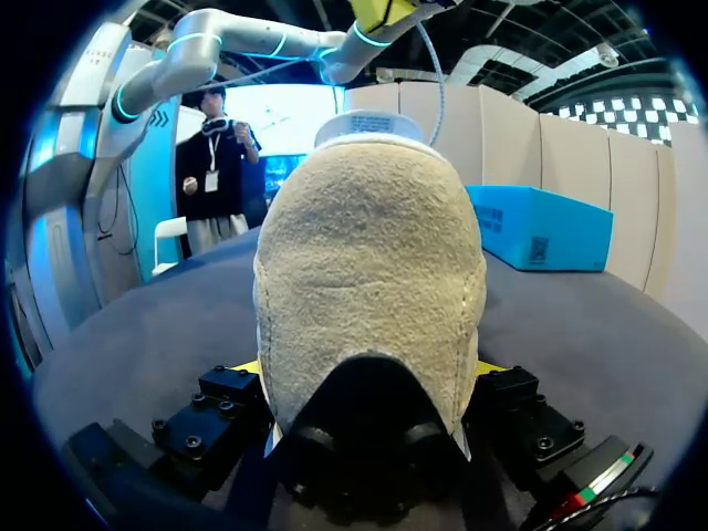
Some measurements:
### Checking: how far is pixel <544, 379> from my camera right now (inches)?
4.6

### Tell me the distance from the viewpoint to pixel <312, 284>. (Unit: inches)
2.6

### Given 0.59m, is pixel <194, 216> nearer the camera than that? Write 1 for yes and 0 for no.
0

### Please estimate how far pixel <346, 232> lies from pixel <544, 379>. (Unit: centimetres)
16.5

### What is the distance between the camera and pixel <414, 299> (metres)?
0.064

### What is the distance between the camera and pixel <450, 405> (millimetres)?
64

